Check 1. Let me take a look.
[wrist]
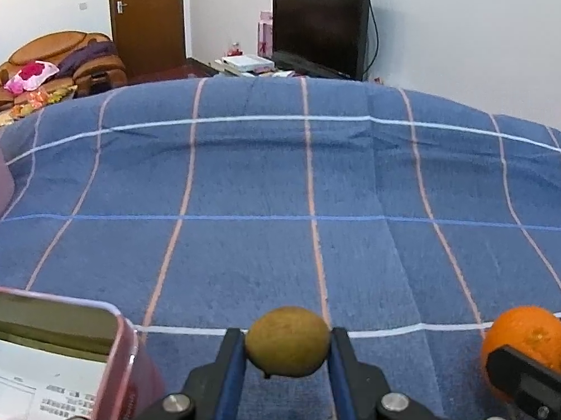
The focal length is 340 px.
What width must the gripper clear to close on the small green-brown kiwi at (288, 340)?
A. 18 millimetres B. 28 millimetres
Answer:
B
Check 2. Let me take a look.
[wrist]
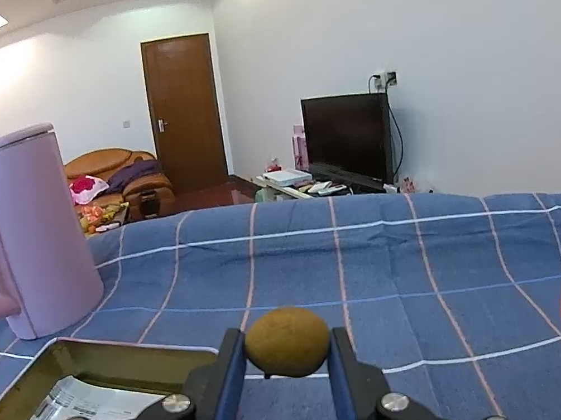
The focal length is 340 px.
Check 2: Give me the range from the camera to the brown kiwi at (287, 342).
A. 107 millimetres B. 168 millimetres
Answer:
A
